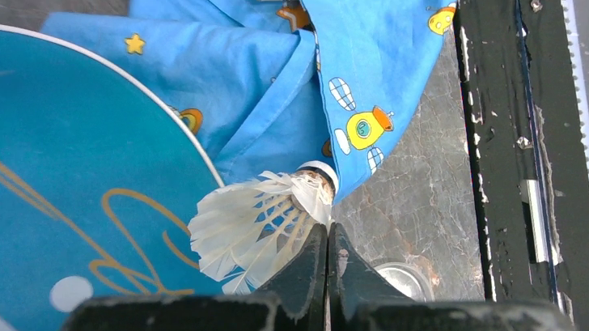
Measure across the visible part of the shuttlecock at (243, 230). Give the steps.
Physical size ~ 7.8 cm
Opposite edges: (201, 270), (320, 161)
Size in the image = sqrt((320 - 201)**2 + (270 - 161)**2) = 161 px
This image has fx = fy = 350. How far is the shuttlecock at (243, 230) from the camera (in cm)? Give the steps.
Distance = focal length * physical size / size in the image = 350 * 7.8 / 161 = 17.0 cm
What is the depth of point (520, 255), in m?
0.288
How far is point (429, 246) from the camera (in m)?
0.265
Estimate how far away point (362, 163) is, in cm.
22.0
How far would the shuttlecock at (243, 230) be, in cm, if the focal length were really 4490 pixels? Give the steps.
Distance = focal length * physical size / size in the image = 4490 * 7.8 / 161 = 217.5 cm
